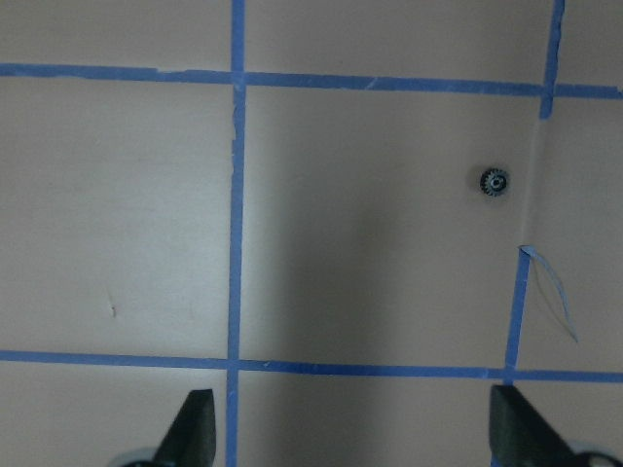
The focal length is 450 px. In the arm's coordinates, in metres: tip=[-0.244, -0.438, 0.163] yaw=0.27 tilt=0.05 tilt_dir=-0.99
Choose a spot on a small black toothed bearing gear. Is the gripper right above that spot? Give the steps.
Small black toothed bearing gear: pixel (494, 179)
Going straight down, the gripper lands at: (327, 265)
Offset right in the image ≈ 0.129 m
Offset up in the image ≈ 0.067 m
Image right, in the arm's axes = (cos(yaw), sin(yaw)) = (cos(0.27), sin(0.27)) = (0.964, 0.267)
Image up, in the arm's axes = (-sin(yaw), cos(yaw)) = (-0.267, 0.964)
Move = offset right · image right + offset up · image up = 0.129 · (0.964, 0.267) + 0.067 · (-0.267, 0.964) = (0.106, 0.099) m
Goal = tip + move = (-0.244, -0.438) + (0.106, 0.099) = (-0.138, -0.339) m
Length of the move = √(0.106² + 0.099²) = 0.145 m
Lined up (within 0.02 m)? 0.145 ≥ 0.02, so no
